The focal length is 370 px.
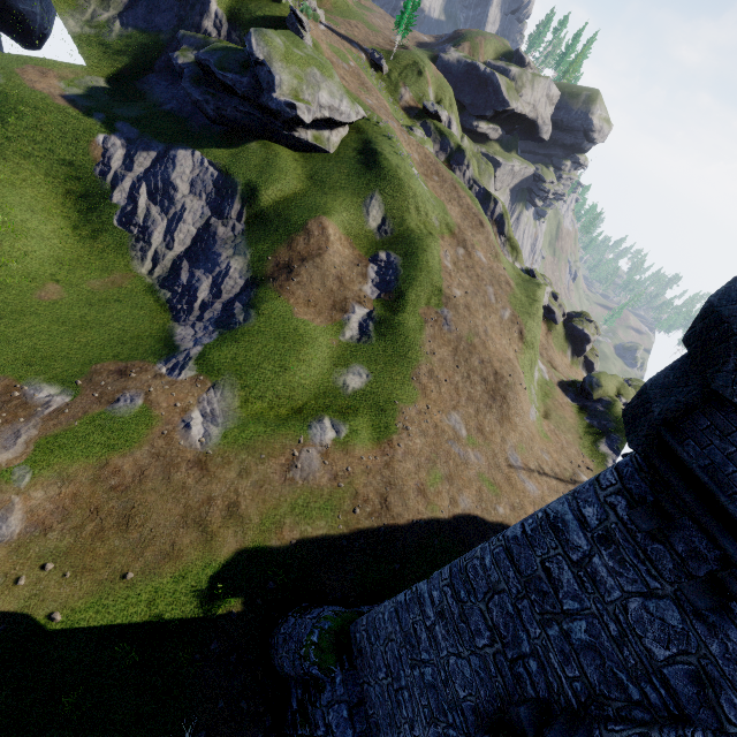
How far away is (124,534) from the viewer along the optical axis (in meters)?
15.2

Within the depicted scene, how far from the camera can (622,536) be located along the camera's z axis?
5.80m

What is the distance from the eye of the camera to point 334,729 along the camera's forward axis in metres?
11.5

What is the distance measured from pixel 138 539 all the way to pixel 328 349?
15.8 meters

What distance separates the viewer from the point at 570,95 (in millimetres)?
75875

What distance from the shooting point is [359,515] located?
18812 mm

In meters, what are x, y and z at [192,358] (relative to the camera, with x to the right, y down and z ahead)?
(-11.02, -0.61, 23.12)

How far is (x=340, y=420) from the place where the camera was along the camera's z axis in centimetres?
2288

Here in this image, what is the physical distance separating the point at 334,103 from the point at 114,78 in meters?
22.7

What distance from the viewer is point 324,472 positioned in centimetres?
1984

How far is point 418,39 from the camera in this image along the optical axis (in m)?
71.6

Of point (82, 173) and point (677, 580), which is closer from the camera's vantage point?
point (677, 580)

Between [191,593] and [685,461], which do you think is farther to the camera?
[191,593]

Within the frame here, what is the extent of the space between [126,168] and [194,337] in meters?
18.4

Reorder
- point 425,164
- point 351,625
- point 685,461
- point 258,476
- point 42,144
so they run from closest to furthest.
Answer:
point 685,461, point 351,625, point 258,476, point 42,144, point 425,164

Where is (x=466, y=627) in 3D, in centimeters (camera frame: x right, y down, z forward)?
(223, 586, 836)

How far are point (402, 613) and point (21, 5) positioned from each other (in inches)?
2302

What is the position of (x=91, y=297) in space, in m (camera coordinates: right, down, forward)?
(-19.92, -5.09, 26.50)

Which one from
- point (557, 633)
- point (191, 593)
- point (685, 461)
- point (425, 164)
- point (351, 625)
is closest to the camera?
point (685, 461)

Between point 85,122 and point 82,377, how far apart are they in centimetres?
2455

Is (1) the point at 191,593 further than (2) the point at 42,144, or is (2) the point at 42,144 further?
(2) the point at 42,144

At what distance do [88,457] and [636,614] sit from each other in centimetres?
2019

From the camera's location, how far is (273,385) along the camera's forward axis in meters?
23.4
